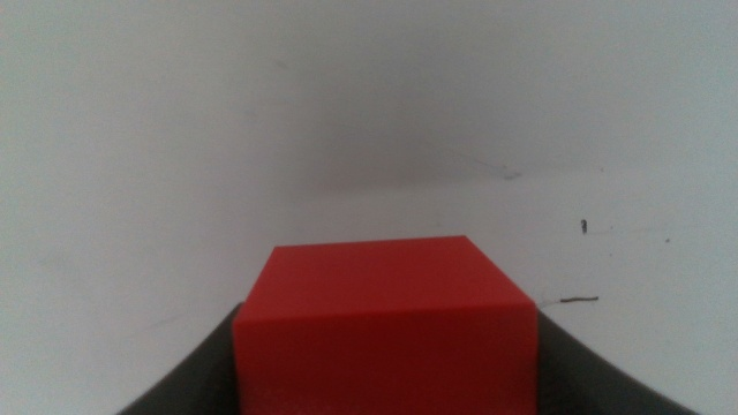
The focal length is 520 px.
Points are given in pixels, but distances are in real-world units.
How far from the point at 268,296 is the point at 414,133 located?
0.303 ft

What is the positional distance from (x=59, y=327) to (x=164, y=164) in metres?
0.066

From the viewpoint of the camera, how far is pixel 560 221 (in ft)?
0.625

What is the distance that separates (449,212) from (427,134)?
0.029 m

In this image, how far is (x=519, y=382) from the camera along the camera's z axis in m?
0.095

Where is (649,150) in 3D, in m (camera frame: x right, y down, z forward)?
(0.100, -0.022, 0.190)

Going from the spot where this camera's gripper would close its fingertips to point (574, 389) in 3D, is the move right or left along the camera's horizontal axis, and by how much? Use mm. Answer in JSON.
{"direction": "right", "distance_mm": 26}

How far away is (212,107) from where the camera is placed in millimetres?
172

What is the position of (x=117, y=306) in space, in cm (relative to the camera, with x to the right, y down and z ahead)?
(-8.8, 3.3, 17.8)

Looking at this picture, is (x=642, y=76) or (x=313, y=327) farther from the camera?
(x=642, y=76)

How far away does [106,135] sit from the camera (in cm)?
17.0

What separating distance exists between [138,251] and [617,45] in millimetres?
180

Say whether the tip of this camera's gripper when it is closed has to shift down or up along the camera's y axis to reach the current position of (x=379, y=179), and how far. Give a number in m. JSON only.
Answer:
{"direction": "up", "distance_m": 0.039}

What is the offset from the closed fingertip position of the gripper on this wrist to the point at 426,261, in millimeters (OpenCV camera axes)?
(10, -15, 21)

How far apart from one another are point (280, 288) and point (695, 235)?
0.536ft

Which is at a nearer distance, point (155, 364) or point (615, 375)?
point (615, 375)

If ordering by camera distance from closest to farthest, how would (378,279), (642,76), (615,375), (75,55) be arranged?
(615,375)
(378,279)
(75,55)
(642,76)

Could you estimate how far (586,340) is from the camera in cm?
19.8

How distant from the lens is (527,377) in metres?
0.095

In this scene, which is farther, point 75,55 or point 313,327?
point 75,55

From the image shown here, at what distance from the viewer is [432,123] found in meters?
0.181

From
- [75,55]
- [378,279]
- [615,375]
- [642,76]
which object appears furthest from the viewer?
[642,76]

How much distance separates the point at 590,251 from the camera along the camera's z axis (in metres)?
0.193

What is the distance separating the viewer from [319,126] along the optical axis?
0.177 metres

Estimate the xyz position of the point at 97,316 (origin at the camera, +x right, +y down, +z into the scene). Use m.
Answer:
(-0.094, 0.036, 0.178)

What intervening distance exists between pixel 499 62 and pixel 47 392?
193mm

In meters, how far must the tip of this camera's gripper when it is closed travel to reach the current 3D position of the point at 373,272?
0.017
